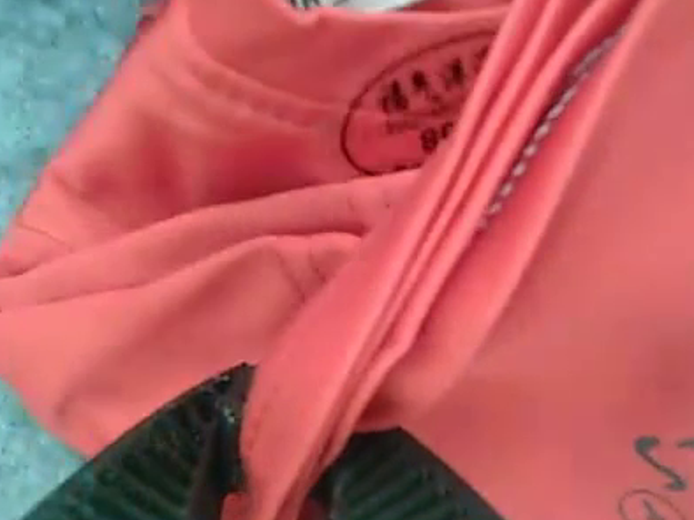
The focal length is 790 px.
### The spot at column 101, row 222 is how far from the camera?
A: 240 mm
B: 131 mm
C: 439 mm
B

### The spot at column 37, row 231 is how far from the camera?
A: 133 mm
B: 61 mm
A

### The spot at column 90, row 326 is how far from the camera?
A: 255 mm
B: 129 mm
B

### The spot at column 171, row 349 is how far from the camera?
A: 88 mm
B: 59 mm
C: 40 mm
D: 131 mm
D

